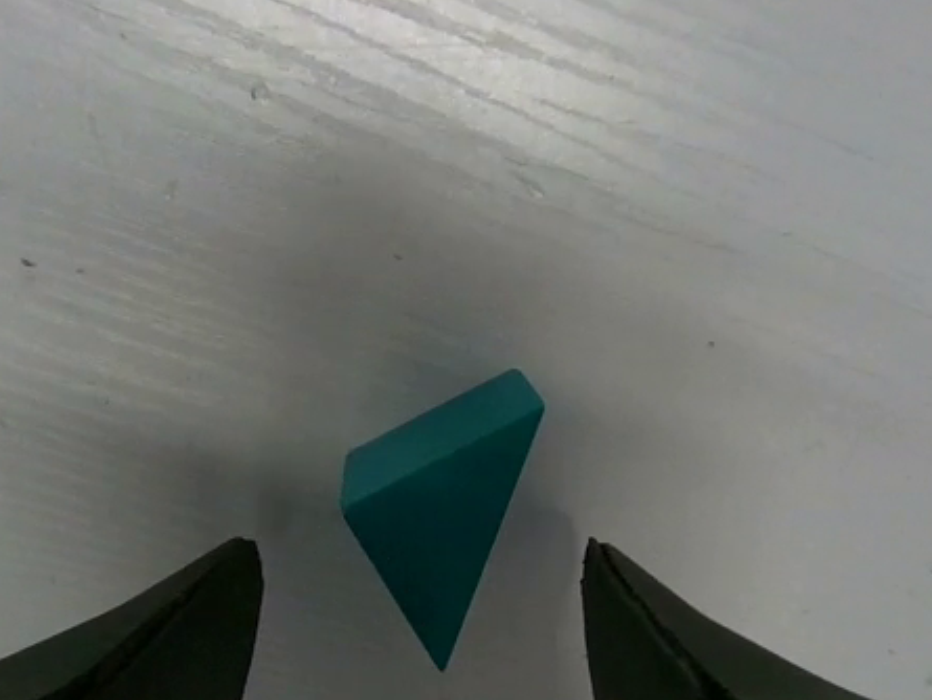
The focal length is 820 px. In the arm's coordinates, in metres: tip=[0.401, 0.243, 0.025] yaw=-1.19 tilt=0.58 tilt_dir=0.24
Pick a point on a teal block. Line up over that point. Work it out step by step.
Teal block: at (428, 489)
Going straight down, the gripper lands at: (420, 562)
Gap right in the picture ≈ 0.001 m
Gap up in the picture ≈ 0.018 m
Picture right, in the arm's axes = (cos(yaw), sin(yaw)) = (cos(-1.19), sin(-1.19)) = (0.372, -0.928)
Picture up, in the arm's axes = (-sin(yaw), cos(yaw)) = (0.928, 0.372)
Move = gap right × picture right + gap up × picture up = 0.001 × (0.372, -0.928) + 0.018 × (0.928, 0.372) = (0.017, 0.006) m
Target = tip + move = (0.401, 0.243) + (0.017, 0.006) = (0.418, 0.249) m
Length of the move = √(0.017² + 0.006²) = 0.018 m
Lined up before moving (within 0.02 m)? 0.018 < 0.02, so yes
